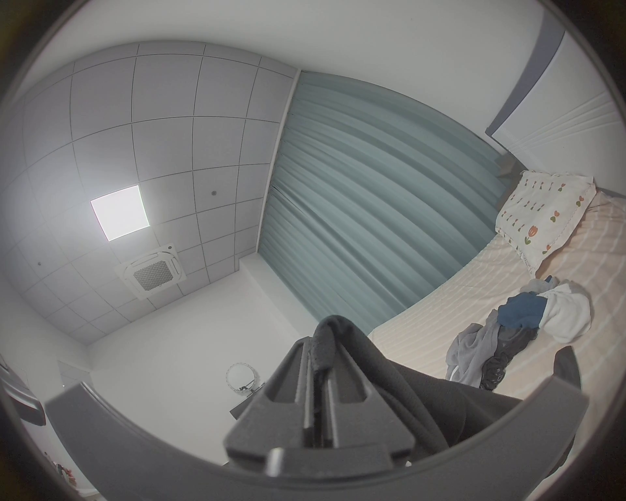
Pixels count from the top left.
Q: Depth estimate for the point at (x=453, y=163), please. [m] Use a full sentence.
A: From the viewpoint of this photo, the point at (x=453, y=163) is 1.01 m away.
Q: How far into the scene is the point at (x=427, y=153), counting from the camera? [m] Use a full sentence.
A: Along the camera's viewing axis, the point at (x=427, y=153) is 1.12 m out.
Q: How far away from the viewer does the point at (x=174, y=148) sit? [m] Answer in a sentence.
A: The distance from the camera to the point at (x=174, y=148) comes out to 1.26 m.
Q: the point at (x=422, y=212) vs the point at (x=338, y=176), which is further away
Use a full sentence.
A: In this photo, of the point at (x=422, y=212) and the point at (x=338, y=176), the more distant one is the point at (x=338, y=176).
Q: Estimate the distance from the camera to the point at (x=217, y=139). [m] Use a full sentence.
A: The picture puts the point at (x=217, y=139) at a depth of 1.54 m.
